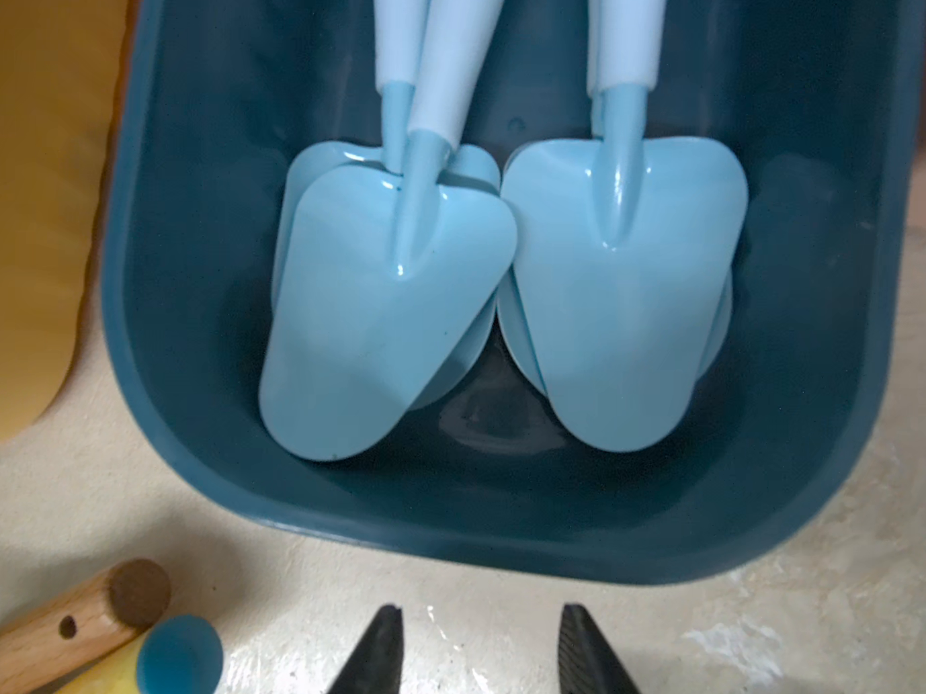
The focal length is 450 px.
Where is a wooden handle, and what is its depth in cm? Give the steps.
Position in the image: (109, 609)
Opposite edges: (33, 610), (66, 673)
Size in the image = √((66 − 33)² + (673 − 610)²) = 71 px
Actual size ≈ 2.0 cm
Depth = focal length × actual size ÷ size in the image = 450 × 2.0 ÷ 71 = 12.7 cm
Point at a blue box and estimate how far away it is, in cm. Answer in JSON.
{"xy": [790, 65], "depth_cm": 12.5}
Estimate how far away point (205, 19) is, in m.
0.11
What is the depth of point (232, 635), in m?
0.16
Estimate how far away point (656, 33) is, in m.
0.13
